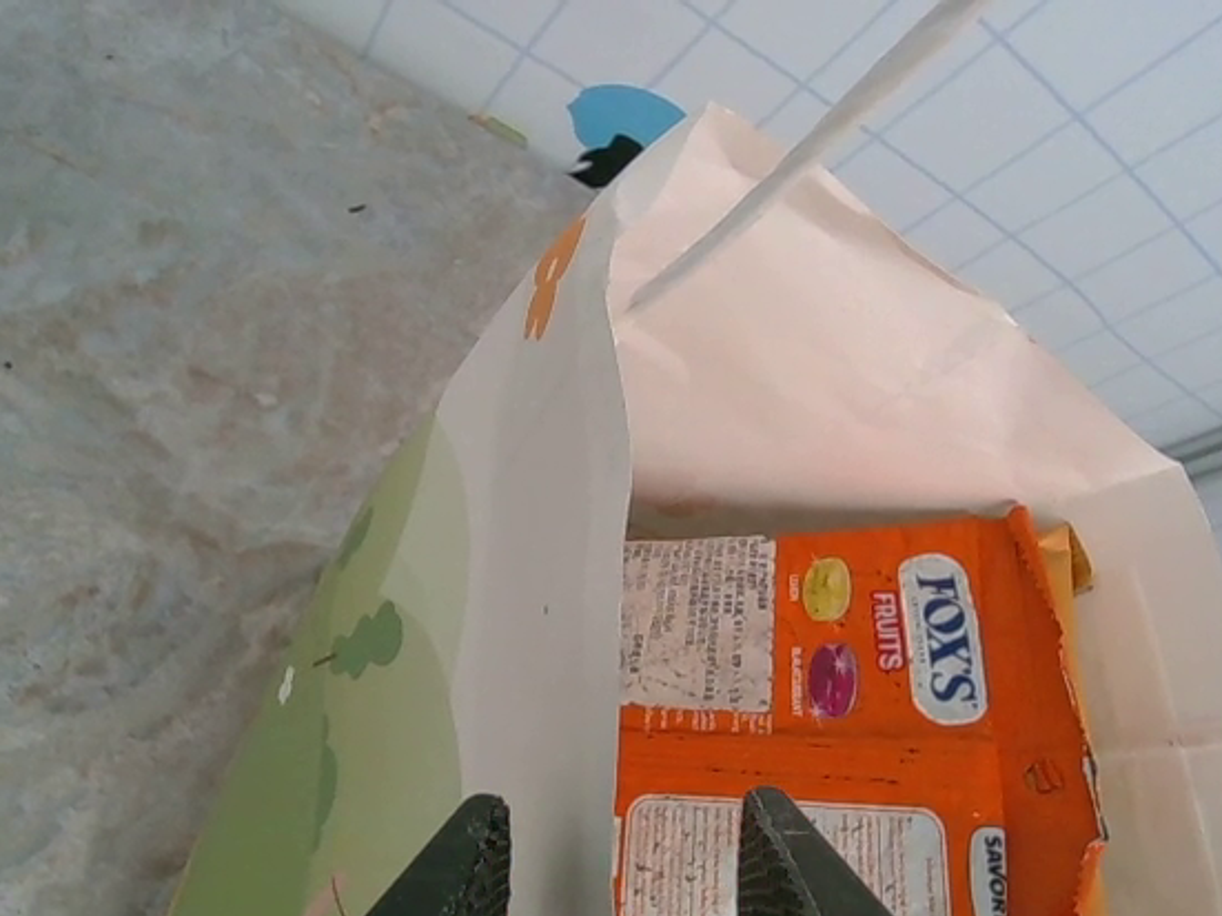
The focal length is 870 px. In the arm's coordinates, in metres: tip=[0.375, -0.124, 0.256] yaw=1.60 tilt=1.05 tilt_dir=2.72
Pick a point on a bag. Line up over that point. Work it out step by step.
Bag: pixel (801, 378)
Going straight down, the gripper lands at: (157, 891)
Offset right in the image: about 0.062 m
Offset up in the image: about 0.095 m
Image right, in the arm's axes = (cos(yaw), sin(yaw)) = (cos(1.60), sin(1.60)) = (-0.029, 1.000)
Image up, in the arm's axes = (-sin(yaw), cos(yaw)) = (-1.000, -0.029)
Move = offset right * image right + offset up * image up = 0.062 * (-0.029, 1.000) + 0.095 * (-1.000, -0.029) = (-0.097, 0.059) m
Goal = tip + move = (0.375, -0.124) + (-0.097, 0.059) = (0.278, -0.065) m
Distance to move = sqrt((-0.097)^2 + 0.059^2) = 0.114 m
Lined up already (within 0.02 m)? 0.114 >= 0.02, so no
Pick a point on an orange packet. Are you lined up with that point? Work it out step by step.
Orange packet: pixel (866, 670)
Going straight down, the gripper lands at: (157, 891)
Offset right in the image: about 0.094 m
Offset up in the image: about 0.041 m
Image right, in the arm's axes = (cos(yaw), sin(yaw)) = (cos(1.60), sin(1.60)) = (-0.029, 1.000)
Image up, in the arm's axes = (-sin(yaw), cos(yaw)) = (-1.000, -0.029)
Move = offset right * image right + offset up * image up = 0.094 * (-0.029, 1.000) + 0.041 * (-1.000, -0.029) = (-0.044, 0.093) m
Goal = tip + move = (0.375, -0.124) + (-0.044, 0.093) = (0.331, -0.031) m
Distance to move = sqrt((-0.044)^2 + 0.093^2) = 0.103 m
Lined up (within 0.02 m)? 0.103 >= 0.02, so no
